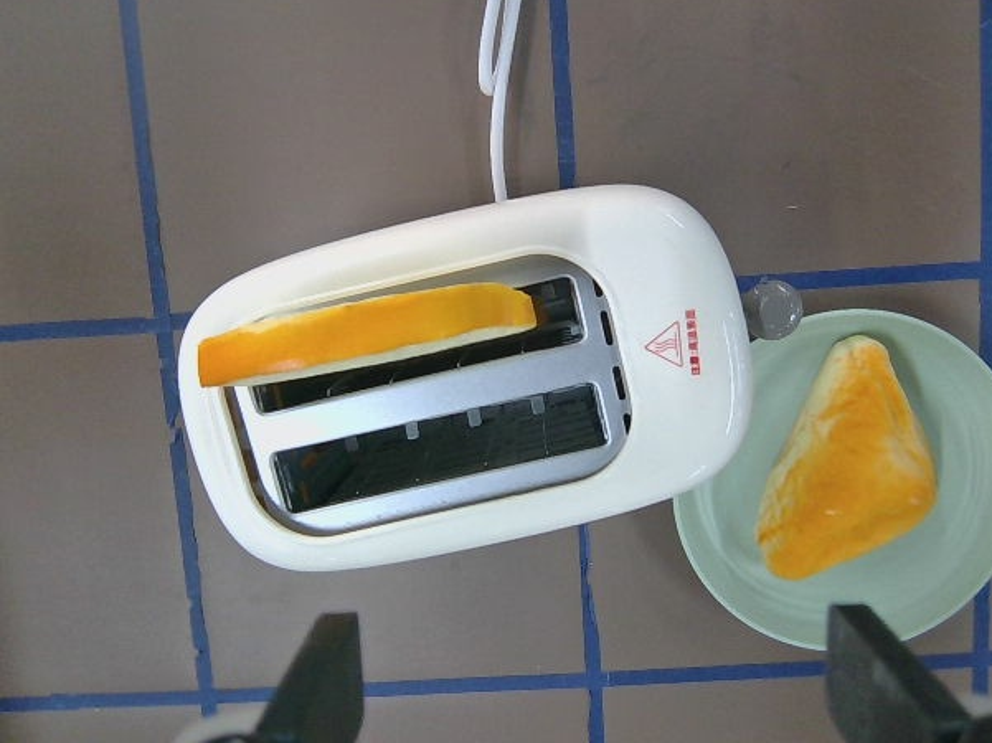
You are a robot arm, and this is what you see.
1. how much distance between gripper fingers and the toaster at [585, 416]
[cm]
16.7 cm
